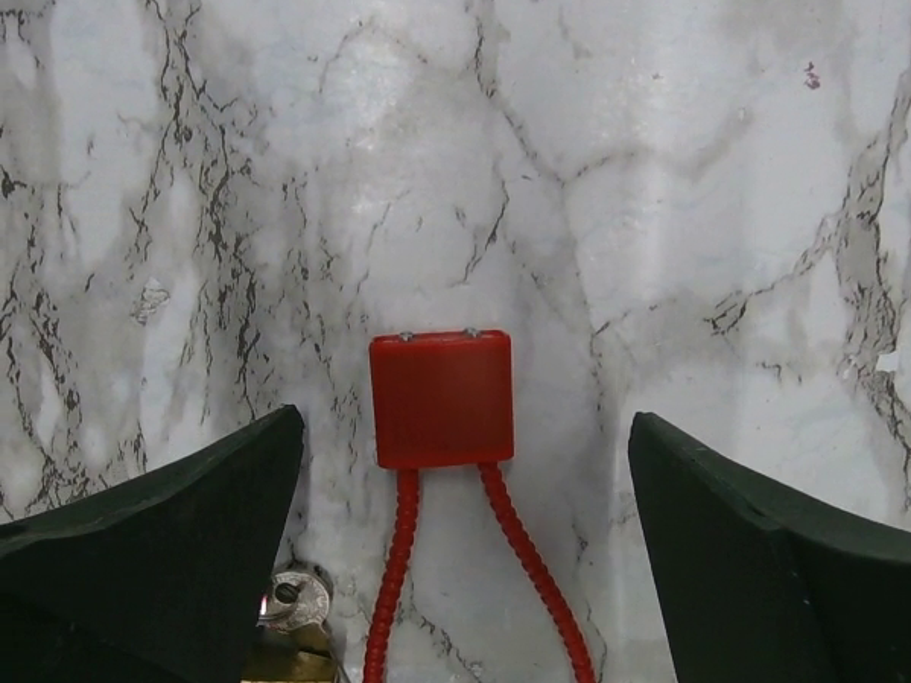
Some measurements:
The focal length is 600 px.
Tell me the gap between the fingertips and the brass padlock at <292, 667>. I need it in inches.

2.9

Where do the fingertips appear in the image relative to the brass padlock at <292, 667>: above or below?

above

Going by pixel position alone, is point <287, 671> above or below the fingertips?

below

